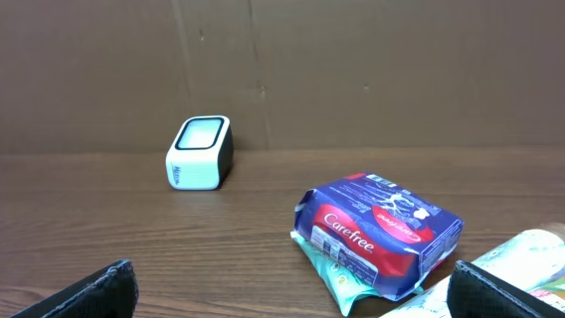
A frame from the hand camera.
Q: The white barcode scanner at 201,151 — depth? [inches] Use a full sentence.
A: Relative to the camera, the white barcode scanner at 201,151 sits at a depth of 20.5 in.
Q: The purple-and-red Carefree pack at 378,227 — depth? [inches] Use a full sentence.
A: Relative to the camera, the purple-and-red Carefree pack at 378,227 sits at a depth of 10.8 in.
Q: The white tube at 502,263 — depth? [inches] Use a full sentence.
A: Relative to the camera, the white tube at 502,263 sits at a depth of 10.8 in.
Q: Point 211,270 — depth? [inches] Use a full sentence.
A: Relative to the camera, point 211,270 sits at a depth of 14.3 in.
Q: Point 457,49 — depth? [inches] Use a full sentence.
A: Relative to the camera, point 457,49 sits at a depth of 20.5 in.
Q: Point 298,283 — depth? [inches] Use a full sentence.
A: Relative to the camera, point 298,283 sits at a depth of 13.1 in.
